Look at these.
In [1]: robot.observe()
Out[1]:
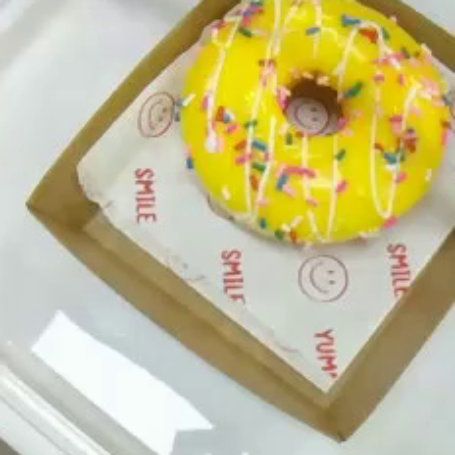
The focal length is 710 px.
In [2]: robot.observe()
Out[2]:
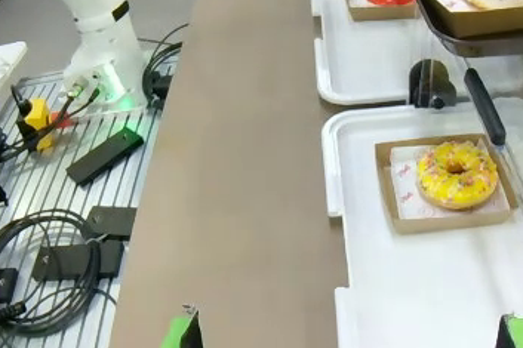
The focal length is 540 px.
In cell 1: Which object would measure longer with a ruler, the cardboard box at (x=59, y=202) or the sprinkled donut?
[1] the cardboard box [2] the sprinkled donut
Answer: 1
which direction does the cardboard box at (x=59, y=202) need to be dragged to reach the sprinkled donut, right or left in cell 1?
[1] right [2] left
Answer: 1
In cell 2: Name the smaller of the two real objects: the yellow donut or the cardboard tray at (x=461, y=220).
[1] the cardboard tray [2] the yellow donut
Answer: 2
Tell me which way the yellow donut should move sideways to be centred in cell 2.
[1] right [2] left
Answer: 2
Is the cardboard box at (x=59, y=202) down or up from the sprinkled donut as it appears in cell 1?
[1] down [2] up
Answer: 1
